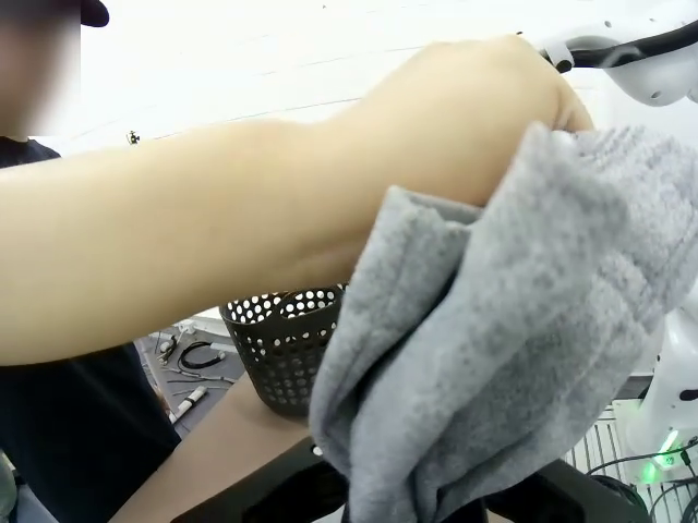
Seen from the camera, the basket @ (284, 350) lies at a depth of 0.552 m.
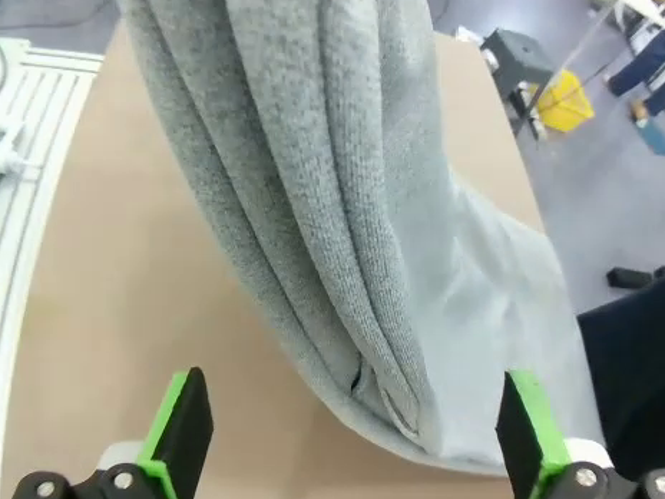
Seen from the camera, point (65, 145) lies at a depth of 0.646 m.
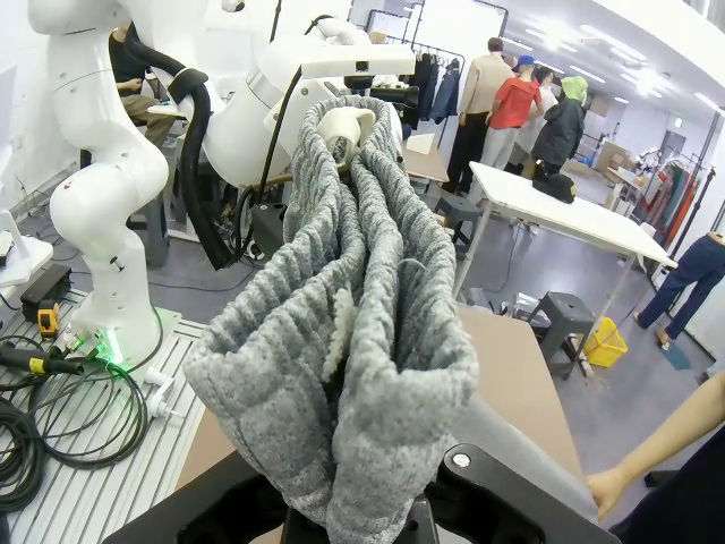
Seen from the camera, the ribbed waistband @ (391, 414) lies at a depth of 0.056 m.
